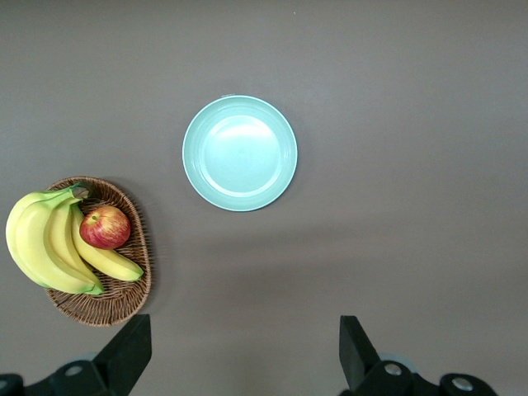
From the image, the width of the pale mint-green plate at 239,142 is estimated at 20.0 cm.
